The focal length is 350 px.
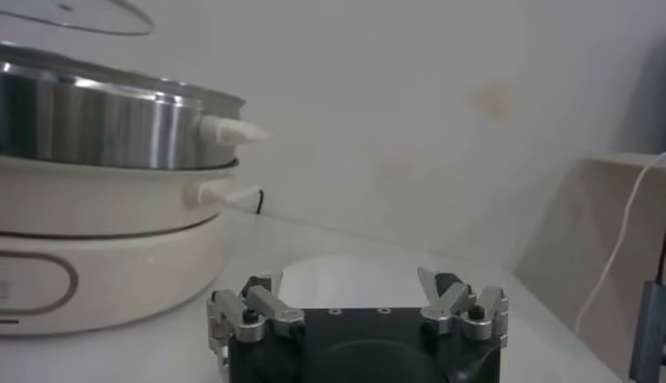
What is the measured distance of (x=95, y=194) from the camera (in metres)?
0.257

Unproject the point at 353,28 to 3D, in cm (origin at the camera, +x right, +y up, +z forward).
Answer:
(3.1, 31.0, 63.9)

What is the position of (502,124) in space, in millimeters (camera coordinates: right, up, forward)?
(311, 134, 647)

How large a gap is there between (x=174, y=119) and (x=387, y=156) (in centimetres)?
46.1

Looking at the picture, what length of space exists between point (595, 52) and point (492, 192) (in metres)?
0.300

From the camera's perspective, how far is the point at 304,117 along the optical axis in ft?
2.224

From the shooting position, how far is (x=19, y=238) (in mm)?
248

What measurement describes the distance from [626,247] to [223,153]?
0.721 m

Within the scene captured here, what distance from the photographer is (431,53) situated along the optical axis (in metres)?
0.636

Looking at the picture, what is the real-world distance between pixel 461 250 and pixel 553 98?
33.2 centimetres

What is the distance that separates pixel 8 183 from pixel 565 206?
2.612 feet

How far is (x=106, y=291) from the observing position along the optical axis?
283mm

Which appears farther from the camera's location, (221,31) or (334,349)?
(221,31)

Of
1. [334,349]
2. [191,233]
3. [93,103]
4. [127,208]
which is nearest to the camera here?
[334,349]

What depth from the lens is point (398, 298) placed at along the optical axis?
46.5 centimetres

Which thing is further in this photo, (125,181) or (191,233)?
(191,233)

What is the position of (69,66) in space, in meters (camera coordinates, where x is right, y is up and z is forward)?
(-0.180, 0.087, 0.230)

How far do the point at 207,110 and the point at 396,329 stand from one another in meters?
0.253

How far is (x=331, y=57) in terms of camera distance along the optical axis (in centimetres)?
65.2

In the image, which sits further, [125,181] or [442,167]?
[442,167]

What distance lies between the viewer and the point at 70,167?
239 millimetres

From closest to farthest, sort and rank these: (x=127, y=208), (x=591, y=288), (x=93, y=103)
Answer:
(x=93, y=103), (x=127, y=208), (x=591, y=288)

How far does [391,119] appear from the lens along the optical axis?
2.178ft
